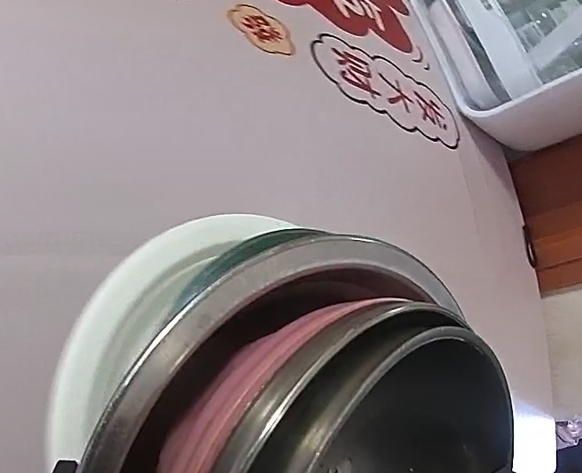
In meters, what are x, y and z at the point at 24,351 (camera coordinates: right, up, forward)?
(-0.107, -0.044, 0.169)

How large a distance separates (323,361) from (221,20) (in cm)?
30.0

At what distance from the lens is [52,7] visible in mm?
238

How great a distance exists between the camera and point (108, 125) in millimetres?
233

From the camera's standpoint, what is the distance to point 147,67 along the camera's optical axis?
0.864 ft

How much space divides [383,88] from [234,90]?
0.186 meters

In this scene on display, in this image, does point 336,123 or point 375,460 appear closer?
point 375,460

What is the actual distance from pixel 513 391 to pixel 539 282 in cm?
18.2

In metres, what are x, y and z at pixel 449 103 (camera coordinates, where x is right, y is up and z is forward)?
(0.188, 0.159, 0.530)

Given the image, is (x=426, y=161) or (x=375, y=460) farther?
(x=426, y=161)

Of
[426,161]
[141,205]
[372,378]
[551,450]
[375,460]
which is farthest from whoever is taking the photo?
[551,450]

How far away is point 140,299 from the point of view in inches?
7.46

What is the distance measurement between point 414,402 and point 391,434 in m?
0.012

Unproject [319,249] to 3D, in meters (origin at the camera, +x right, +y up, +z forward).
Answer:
(0.007, -0.003, 0.113)

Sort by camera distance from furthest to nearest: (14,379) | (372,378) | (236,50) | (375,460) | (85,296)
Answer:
1. (236,50)
2. (85,296)
3. (14,379)
4. (375,460)
5. (372,378)

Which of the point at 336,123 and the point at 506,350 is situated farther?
the point at 506,350

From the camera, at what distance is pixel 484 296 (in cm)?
43.7

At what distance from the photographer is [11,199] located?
0.187m

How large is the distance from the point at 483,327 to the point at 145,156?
0.334 m

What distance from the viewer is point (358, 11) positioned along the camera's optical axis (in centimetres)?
46.8

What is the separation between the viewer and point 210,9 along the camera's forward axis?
0.320m

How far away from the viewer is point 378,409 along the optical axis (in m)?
0.134
